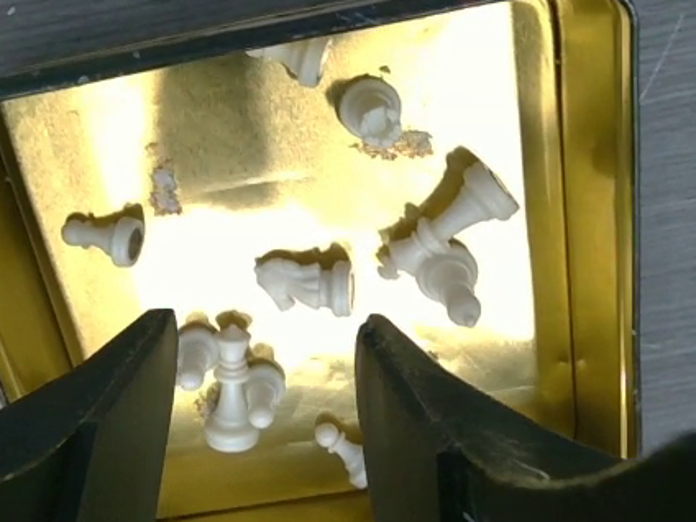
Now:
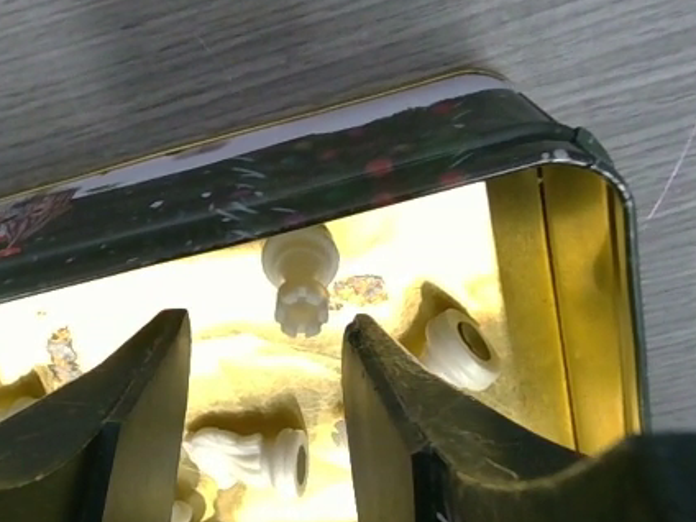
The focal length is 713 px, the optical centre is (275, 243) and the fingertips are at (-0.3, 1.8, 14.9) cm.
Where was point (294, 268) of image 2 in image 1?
[370, 105]
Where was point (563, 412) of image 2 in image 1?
[560, 271]
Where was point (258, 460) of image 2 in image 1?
[317, 282]
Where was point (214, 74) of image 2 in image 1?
out of view
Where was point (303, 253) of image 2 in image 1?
[372, 96]
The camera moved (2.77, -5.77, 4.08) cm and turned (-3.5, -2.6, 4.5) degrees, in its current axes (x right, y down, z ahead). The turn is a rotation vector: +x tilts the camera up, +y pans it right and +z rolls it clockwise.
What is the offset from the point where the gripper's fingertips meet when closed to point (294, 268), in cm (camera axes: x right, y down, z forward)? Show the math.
In image 1: (370, 105)
Lens distortion: small
Without the rotation = (370, 105) rotated by (3.5, 2.6, -4.5) degrees = (392, 50)
Disparity in y = 50 - 268 = -218 px
Pixels from centre = 50 - 243 = -193 px
Depth = (focal length × move down - pixels from centre × move ahead) / disparity = (713 × (-5.77) - (-193) × 4.08) / (-218) = (-4114.01 - (-787.44)) / (-218) = -3326.57 / (-218) = 15.3 cm
Right of the camera = (x - centre x) × depth / focal length = (294 - 275) × 15.3 / 713 = 0.4 cm
Down from the camera = (y - centre y) × depth / focal length = (268 - 243) × 15.3 / 713 = 0.5 cm
Offset = (right, down, depth) - fingertips = (0.4, 0.5, 15.3) - (-0.3, 1.8, 14.9) = (0.7, -1.3, 0.4) cm
Is that point where the fingertips would close? maybe
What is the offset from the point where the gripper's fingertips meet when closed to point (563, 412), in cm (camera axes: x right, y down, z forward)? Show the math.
In image 1: (560, 271)
Lens distortion: small
Without the rotation = (560, 271) rotated by (3.5, 2.6, -4.5) degrees = (598, 203)
Disparity in y = 203 - 412 = -209 px
Pixels from centre = 203 - 243 = -40 px
Depth = (focal length × move down - pixels from centre × move ahead) / disparity = (713 × (-5.77) - (-40) × 4.08) / (-209) = (-4114.01 - (-163.2)) / (-209) = -3950.81 / (-209) = 18.9 cm
Right of the camera = (x - centre x) × depth / focal length = (563 - 275) × 18.9 / 713 = 7.6 cm
Down from the camera = (y - centre y) × depth / focal length = (412 - 243) × 18.9 / 713 = 4.5 cm
Offset = (right, down, depth) - fingertips = (7.6, 4.5, 18.9) - (-0.3, 1.8, 14.9) = (7.9, 2.7, 4.0) cm
Is that point where the fingertips would close? no
